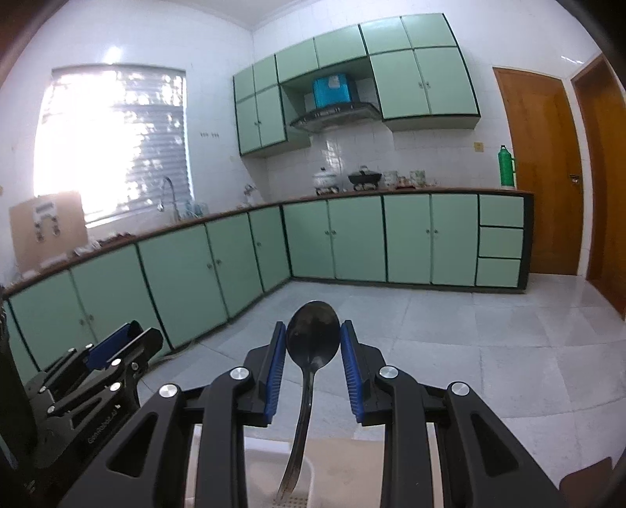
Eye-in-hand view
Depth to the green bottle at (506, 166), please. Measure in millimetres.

~1250mm.

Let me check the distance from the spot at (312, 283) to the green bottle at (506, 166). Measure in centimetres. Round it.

~198cm.

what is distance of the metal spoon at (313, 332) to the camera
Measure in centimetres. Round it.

~12cm.

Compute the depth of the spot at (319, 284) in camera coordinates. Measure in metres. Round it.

~2.18m.

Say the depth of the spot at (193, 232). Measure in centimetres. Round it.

~135cm.

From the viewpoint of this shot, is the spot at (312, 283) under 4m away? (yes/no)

Yes.

